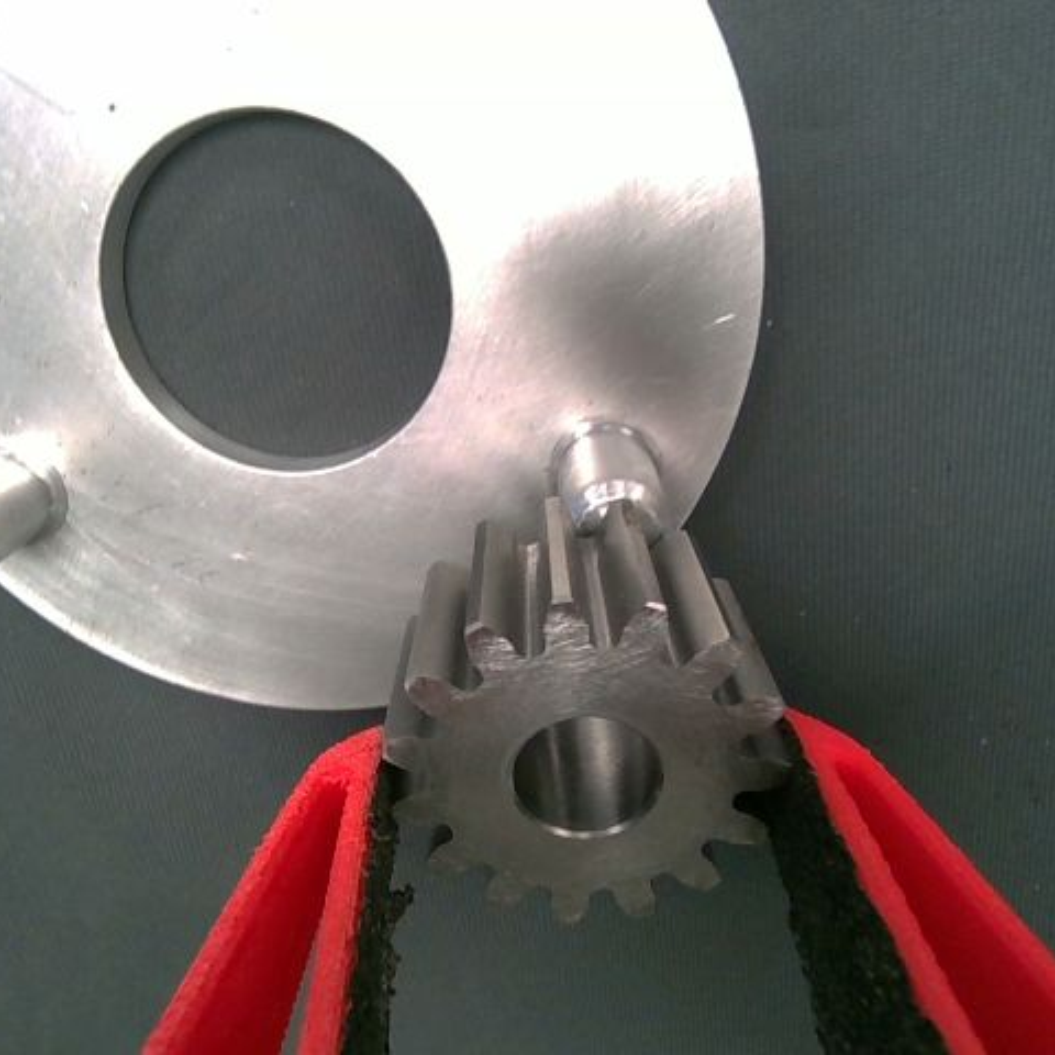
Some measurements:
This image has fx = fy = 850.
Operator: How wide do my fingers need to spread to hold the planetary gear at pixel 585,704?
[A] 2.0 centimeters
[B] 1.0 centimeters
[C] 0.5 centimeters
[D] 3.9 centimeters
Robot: D
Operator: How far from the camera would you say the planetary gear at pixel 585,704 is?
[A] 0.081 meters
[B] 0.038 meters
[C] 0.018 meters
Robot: A
